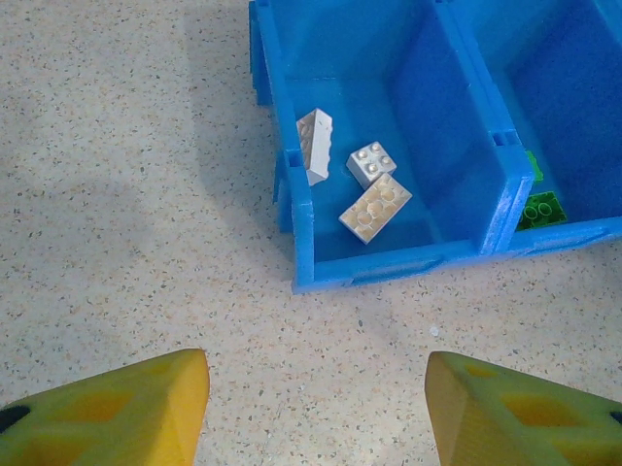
Operator: What is the true 3D distance from pixel (283, 328) to pixel (491, 34) in millimeters? Answer in a sentence.
Robot: The distance is about 353 mm.
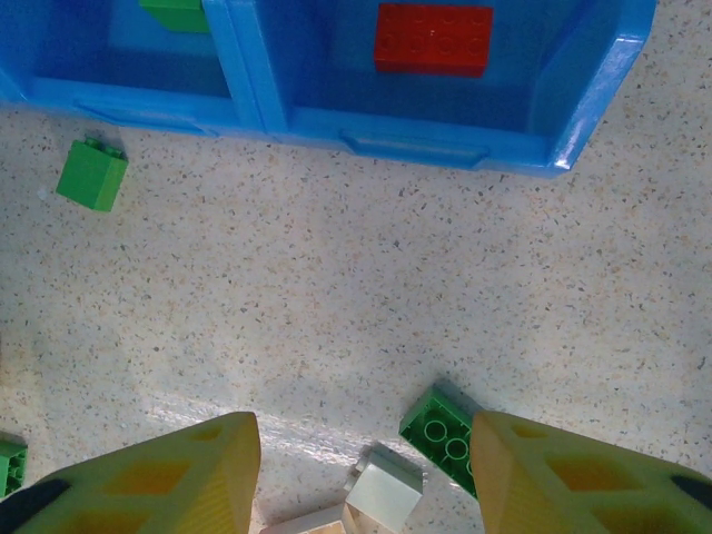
Operator: What is the true 3D distance from pixel (654, 41) to pixel (241, 422) in millimeters? Answer in a sentence.
Robot: The distance is about 298 mm.
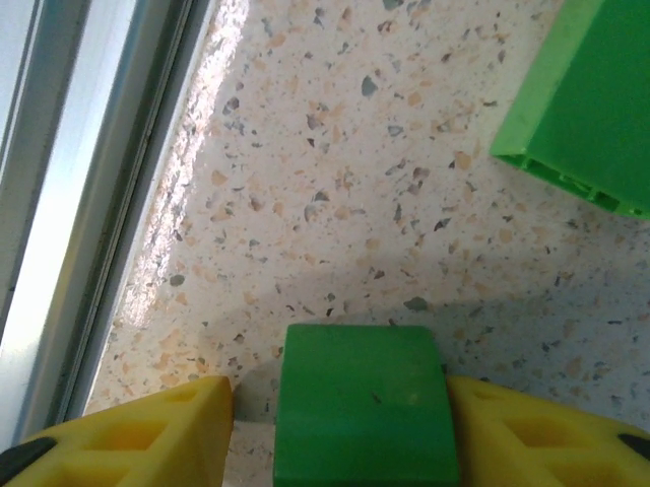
Operator: What is the true 3D distance from pixel (338, 87) to pixel (183, 239) in millimeters? Answer in a sentence.
Robot: The distance is about 46 mm.
